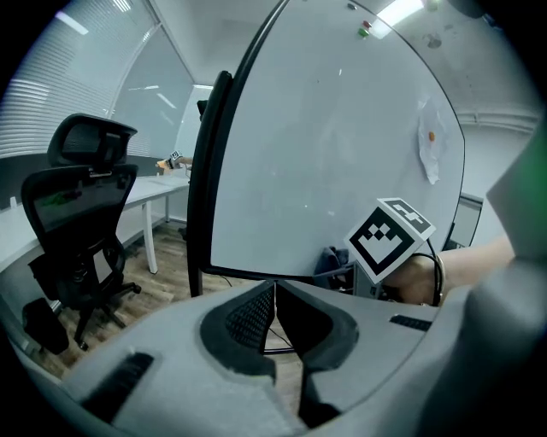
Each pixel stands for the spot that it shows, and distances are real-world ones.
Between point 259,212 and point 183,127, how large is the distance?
242.0 centimetres

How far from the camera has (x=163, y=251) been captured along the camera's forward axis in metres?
1.206

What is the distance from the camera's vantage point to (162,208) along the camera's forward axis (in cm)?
175.0

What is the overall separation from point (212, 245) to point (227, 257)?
0.034 m

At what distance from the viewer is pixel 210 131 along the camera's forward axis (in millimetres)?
143

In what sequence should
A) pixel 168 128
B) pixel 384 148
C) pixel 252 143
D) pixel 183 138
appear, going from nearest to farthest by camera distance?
pixel 252 143 → pixel 384 148 → pixel 168 128 → pixel 183 138

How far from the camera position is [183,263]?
117.0 centimetres

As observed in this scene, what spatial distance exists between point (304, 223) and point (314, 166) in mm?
94

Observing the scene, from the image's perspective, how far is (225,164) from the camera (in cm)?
16.9

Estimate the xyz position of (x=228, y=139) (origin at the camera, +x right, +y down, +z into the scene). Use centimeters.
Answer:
(-6.3, -11.2, 15.9)

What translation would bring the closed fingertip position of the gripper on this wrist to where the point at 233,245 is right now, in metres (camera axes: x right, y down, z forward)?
(-0.075, -0.009, 0.098)

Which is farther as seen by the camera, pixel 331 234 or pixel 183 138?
pixel 183 138

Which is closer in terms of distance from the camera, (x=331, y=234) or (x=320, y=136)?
(x=320, y=136)

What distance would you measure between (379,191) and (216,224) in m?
0.321

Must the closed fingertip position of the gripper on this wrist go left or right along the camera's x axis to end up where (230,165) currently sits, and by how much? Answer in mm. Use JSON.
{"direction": "left", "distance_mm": 70}

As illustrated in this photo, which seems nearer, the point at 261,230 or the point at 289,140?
the point at 289,140

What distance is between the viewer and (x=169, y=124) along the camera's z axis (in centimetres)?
130.5

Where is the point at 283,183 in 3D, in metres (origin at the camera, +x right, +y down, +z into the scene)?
(0.014, -0.055, 0.191)

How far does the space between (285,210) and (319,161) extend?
9.5 cm

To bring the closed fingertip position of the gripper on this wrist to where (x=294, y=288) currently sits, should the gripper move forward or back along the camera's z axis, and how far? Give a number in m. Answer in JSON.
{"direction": "back", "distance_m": 0.025}

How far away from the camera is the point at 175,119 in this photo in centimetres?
136.3

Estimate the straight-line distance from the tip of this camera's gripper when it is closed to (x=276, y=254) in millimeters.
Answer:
117

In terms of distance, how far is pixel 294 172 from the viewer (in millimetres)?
189

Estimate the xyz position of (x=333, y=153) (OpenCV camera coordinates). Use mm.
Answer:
(99, -109, 188)

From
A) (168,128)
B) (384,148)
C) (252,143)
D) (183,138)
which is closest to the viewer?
(252,143)

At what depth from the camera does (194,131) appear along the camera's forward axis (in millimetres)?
1587

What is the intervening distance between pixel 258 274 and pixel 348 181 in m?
0.237
